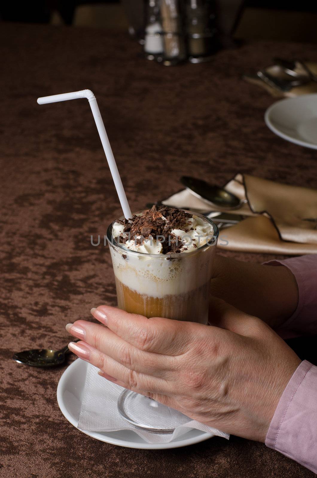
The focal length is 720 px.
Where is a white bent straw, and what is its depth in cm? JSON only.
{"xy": [102, 138], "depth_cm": 53.4}
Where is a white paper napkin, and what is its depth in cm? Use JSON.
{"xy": [110, 417], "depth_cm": 52.5}
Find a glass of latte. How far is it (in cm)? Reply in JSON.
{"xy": [162, 286], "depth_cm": 51.6}
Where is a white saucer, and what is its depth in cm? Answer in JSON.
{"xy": [118, 437], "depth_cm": 50.8}
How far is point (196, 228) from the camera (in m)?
0.527
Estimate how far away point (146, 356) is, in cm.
49.7
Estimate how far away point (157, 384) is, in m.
0.513
